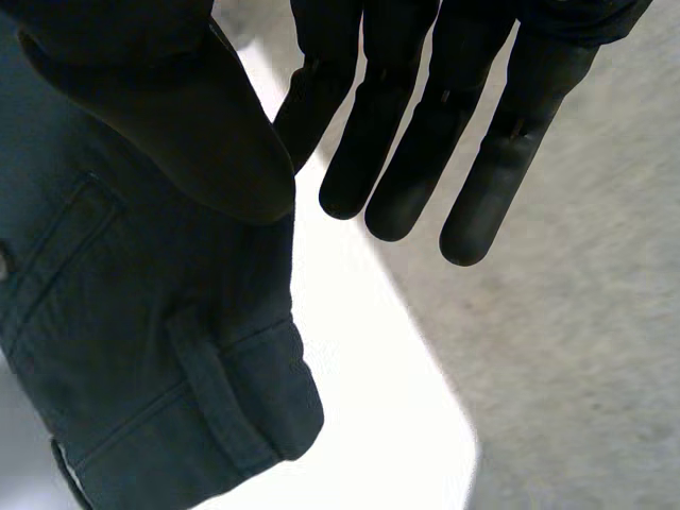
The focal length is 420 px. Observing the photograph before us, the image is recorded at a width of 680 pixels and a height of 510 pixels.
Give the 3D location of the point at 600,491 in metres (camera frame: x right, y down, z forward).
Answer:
(0.440, 0.400, 0.690)

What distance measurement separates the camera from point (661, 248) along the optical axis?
1.942 feet

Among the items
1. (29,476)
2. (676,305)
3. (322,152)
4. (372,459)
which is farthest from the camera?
(322,152)

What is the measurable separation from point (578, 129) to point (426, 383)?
0.460 m

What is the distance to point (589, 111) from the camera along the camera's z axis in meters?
0.600

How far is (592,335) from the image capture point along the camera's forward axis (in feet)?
2.143

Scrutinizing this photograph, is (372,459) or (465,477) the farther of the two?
(465,477)

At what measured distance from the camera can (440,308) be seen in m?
0.758

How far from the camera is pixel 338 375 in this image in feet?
1.716

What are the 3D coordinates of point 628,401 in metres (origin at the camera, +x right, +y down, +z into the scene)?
(0.456, 0.234, 0.647)

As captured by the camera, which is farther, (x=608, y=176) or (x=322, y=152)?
(x=322, y=152)

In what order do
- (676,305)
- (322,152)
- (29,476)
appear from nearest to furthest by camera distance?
1. (29,476)
2. (676,305)
3. (322,152)

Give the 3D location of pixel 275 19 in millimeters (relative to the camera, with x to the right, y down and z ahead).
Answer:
(-116, -445, 797)

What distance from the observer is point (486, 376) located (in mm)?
743

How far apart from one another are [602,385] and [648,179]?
324 mm

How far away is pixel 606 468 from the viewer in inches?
26.75

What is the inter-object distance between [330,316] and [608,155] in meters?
0.462

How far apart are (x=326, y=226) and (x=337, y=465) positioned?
36.0 cm

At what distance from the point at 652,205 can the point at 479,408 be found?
1.423 ft

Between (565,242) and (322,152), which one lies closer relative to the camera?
(565,242)

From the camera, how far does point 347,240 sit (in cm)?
72.4

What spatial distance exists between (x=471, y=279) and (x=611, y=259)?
0.209m

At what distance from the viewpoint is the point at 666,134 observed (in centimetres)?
56.6
